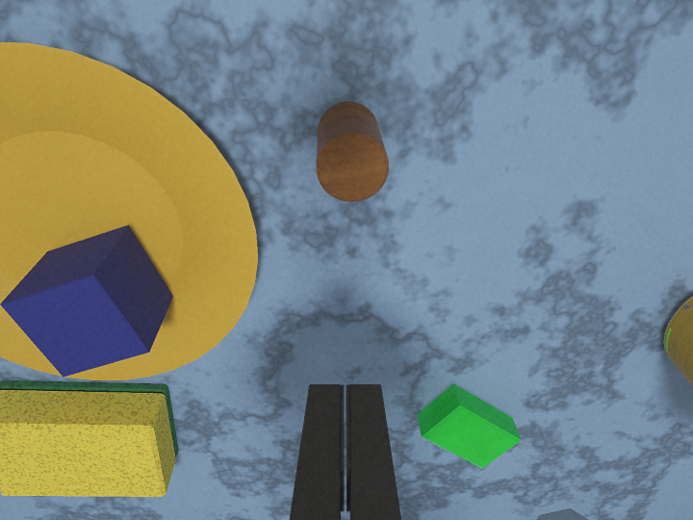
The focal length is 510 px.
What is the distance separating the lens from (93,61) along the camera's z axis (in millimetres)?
180

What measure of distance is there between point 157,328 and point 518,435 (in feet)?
0.684

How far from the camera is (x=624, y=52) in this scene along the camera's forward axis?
0.200m

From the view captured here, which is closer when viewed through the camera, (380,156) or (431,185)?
(380,156)

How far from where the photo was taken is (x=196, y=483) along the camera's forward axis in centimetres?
33.2

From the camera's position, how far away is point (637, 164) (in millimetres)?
225

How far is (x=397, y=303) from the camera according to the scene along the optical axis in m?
0.261

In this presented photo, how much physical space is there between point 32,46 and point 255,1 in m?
0.079

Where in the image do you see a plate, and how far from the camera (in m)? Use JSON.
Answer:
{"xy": [110, 177], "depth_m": 0.215}

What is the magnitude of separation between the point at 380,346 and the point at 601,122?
15.0 centimetres

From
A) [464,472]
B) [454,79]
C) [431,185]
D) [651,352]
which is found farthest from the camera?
[464,472]

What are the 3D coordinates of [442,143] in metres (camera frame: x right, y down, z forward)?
(0.041, -0.050, 0.217)

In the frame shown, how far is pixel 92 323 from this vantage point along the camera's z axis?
0.201 meters

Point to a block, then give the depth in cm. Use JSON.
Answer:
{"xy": [468, 427], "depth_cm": 28.4}

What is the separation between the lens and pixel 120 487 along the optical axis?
28.1 cm

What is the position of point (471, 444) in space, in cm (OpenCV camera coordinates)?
(7.1, 10.5, 29.2)

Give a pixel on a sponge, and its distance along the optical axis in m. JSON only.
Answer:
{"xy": [86, 439], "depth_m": 0.259}

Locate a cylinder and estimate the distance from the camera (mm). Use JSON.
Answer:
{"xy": [350, 152], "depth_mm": 173}

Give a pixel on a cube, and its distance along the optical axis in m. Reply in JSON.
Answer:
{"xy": [91, 302], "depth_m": 0.196}

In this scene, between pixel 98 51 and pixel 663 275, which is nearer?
pixel 98 51

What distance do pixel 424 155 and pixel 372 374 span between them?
0.424ft

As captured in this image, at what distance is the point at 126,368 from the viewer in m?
0.257
